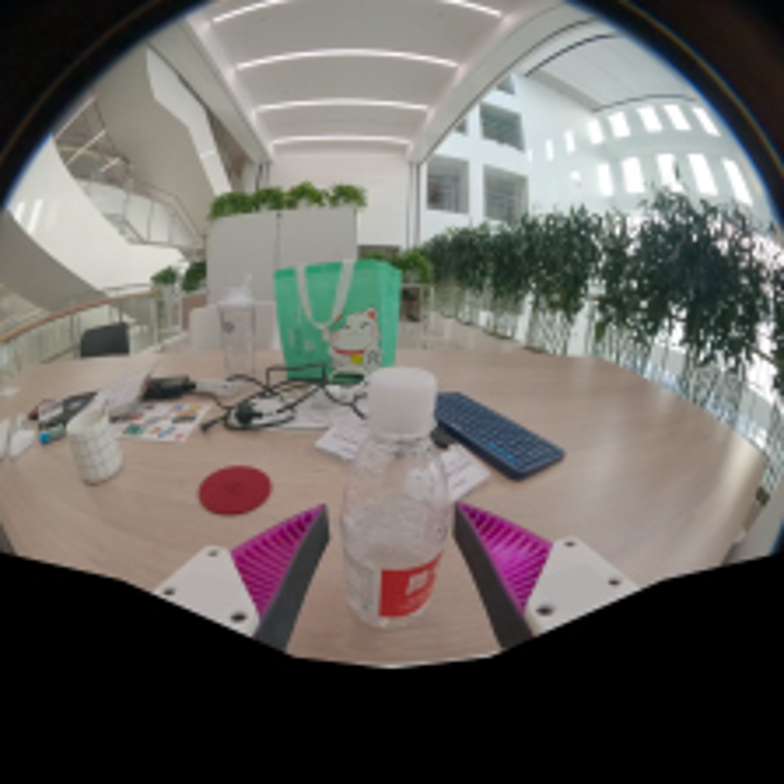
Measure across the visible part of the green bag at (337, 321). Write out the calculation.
Real size ≈ 21.9 cm
Edge pixels: (337, 264), (337, 372)
Size in pixels = 372 − 264 = 108 px
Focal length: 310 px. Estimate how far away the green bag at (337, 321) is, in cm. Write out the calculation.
Distance = focal length × real size ÷ size in pixels = 310 × 21.9 ÷ 108 = 62.9 cm
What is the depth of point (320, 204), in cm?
260.8
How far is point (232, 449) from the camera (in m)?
0.37
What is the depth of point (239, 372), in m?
0.60
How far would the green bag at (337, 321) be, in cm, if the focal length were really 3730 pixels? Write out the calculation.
Distance = focal length × real size ÷ size in pixels = 3730 × 21.9 ÷ 108 = 756.4 cm
